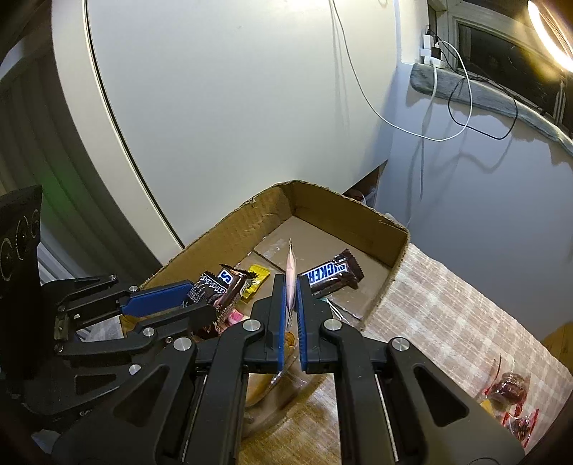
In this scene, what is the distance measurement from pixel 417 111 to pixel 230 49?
1.674 feet

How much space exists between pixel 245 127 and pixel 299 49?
5.88 inches

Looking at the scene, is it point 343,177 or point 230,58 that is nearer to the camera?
point 230,58

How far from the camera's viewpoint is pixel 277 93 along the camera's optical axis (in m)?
0.272

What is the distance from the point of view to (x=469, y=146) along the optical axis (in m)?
0.396

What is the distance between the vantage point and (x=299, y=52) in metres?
0.250

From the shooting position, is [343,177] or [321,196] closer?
[321,196]

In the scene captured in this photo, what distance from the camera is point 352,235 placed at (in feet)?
0.829

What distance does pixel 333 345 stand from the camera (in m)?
0.071

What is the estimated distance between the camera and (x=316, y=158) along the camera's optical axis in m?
0.403

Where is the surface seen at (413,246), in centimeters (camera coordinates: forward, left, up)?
(25.2, -16.3, -2.7)

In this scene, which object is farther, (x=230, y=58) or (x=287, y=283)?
(x=230, y=58)

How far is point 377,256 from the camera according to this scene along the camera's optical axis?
0.781 ft

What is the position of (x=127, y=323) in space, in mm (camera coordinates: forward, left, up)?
(152, 152, -93)

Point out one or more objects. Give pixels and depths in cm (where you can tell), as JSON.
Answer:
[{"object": "checked cloth", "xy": [448, 315], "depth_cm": 17.9}, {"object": "thin pink packet", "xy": [291, 272], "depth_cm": 12.2}, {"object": "yellow wrapper", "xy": [256, 281]}]

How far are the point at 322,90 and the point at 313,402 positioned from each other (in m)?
0.424

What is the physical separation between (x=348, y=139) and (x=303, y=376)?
0.441 m

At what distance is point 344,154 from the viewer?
458 millimetres
